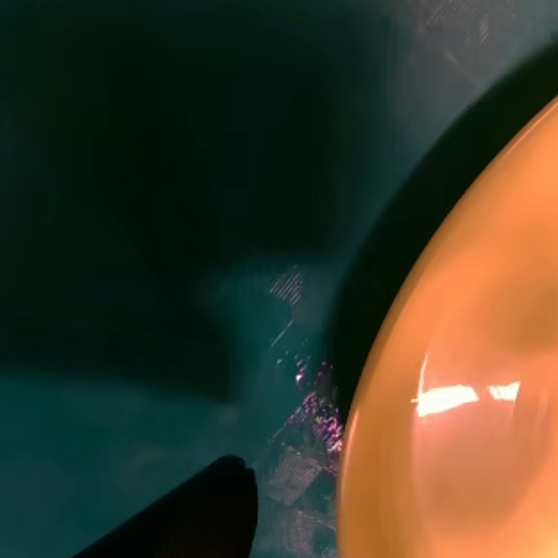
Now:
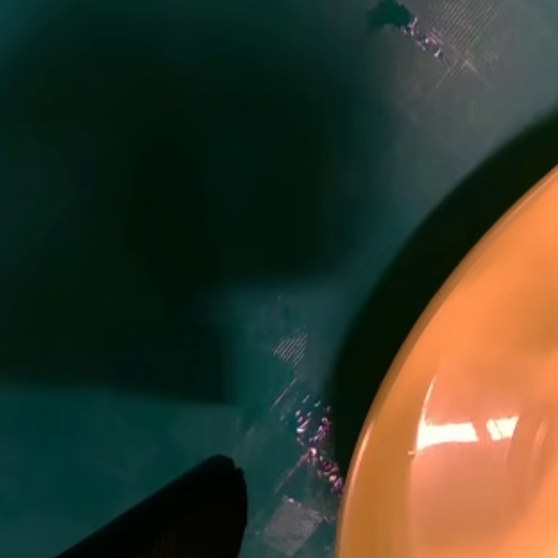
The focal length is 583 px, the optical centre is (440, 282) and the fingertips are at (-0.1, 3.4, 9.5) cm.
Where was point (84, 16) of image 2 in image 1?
out of view
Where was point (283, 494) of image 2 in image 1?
[281, 441]
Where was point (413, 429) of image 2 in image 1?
[412, 392]
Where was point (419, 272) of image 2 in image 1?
[427, 205]
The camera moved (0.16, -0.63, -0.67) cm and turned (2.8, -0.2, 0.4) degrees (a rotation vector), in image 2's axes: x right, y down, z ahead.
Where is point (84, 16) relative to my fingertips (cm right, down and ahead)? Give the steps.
In image 1: out of view, so can't triangulate
Estimated depth ~ 8.5 cm
Right of the camera = (x - centre x) * depth / focal length = (84 - 440) * 8.5 / 583 = -5.2 cm
Down from the camera = (y - centre y) * depth / focal length = (16 - 282) * 8.5 / 583 = -3.9 cm
From the fingertips = (right, down, depth) - fingertips = (-5.2, -3.9, 8.5) - (-0.1, 3.4, 9.5) = (-5.1, -7.3, -1.0) cm
Is that point where the fingertips would close? no
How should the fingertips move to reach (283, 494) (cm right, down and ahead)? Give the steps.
In image 1: (281, 441)
Lens distortion: small
With the camera's turn undone = (281, 441) rotated by (-2.8, 0.2, -0.4) degrees = (282, 473)
Shift in y = 473 - 494 = -21 px
Pixels from centre = 473 - 282 = 191 px
Depth = (focal length * move down - pixels from centre * move ahead) / shift = (583 * (-0.63) - 191 * (-0.67)) / (-21) = (-367.29 - (-127.97)) / (-21) = -239.32 / (-21) = 11.4 cm
Right of the camera = (x - centre x) * depth / focal length = (283 - 440) * 11.4 / 583 = -3.1 cm
Down from the camera = (y - centre y) * depth / focal length = (494 - 282) * 11.4 / 583 = 4.1 cm
From the fingertips = (right, down, depth) - fingertips = (-3.1, 4.1, 11.4) - (-0.1, 3.4, 9.5) = (-3.0, 0.7, 1.9) cm
Is that point where the fingertips would close? maybe
